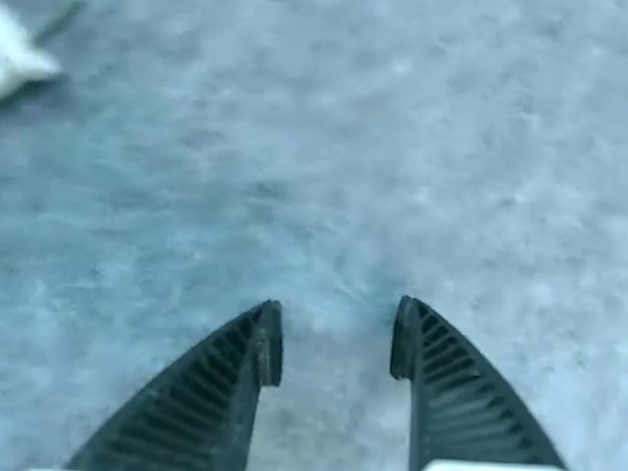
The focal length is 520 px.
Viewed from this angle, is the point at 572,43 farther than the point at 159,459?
Yes

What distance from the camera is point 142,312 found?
121 mm

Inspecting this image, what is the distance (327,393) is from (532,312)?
5.3 centimetres

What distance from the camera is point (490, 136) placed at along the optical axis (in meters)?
0.118

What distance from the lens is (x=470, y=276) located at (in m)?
0.123

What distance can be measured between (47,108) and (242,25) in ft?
0.149

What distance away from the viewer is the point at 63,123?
11.4cm

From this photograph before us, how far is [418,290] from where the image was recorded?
123 millimetres

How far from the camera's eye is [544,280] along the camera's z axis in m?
0.124

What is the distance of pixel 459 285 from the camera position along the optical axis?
0.405 ft

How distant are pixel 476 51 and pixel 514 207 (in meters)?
0.036

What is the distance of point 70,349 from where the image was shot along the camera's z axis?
121 millimetres

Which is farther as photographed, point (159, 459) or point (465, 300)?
point (465, 300)

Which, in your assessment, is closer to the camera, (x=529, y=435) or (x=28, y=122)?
(x=529, y=435)

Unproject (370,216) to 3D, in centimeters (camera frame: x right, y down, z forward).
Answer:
(1.3, -0.4, 12.0)

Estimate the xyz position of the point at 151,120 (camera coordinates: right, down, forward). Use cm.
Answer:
(-3.5, -2.5, 11.4)

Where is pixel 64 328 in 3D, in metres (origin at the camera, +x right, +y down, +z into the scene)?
(-0.056, 0.021, 0.121)

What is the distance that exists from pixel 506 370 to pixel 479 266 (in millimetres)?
27

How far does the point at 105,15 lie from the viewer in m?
0.111

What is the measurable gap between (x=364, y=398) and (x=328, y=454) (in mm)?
16
